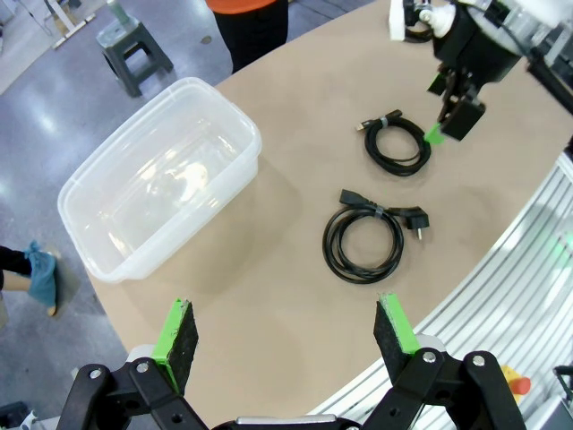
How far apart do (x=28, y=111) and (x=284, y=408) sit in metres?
2.807

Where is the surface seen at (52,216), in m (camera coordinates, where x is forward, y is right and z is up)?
(1.611, -1.404, 0.032)

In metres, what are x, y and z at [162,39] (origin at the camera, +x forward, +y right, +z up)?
(1.953, -0.872, 1.295)

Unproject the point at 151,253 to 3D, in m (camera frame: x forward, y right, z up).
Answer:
(0.450, -0.196, -0.048)

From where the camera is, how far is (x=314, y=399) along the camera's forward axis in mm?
446

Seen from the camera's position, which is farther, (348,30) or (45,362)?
(45,362)

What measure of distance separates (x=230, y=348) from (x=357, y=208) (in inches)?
11.98

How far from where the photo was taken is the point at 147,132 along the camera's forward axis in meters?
0.527

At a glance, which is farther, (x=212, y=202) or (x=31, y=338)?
(x=31, y=338)

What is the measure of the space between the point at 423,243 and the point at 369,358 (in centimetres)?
20.6

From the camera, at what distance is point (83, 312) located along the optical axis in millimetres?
1420

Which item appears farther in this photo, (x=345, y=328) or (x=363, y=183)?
(x=363, y=183)

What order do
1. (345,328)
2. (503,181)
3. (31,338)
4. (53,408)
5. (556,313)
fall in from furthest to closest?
(31,338) → (53,408) → (556,313) → (503,181) → (345,328)

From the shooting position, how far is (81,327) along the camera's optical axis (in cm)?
139.6

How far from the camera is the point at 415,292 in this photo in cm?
48.1

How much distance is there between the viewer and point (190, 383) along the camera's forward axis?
468 mm

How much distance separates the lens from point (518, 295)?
587mm

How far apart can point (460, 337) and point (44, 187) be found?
7.412 feet

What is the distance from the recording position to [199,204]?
0.442m

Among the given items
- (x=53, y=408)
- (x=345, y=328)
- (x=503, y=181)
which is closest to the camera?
(x=345, y=328)

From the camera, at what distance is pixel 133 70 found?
180.7 centimetres

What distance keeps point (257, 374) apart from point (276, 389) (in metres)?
0.037

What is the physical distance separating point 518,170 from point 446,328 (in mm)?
354
